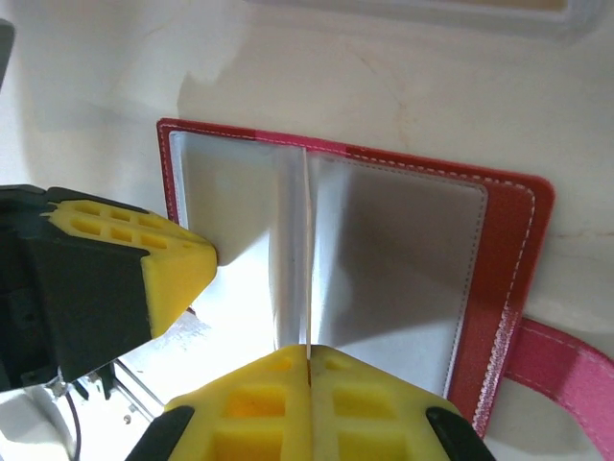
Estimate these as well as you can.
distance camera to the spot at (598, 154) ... 8 cm.
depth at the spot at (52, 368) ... 14 cm.
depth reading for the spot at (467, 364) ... 11 cm.
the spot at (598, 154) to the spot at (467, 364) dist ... 7 cm.
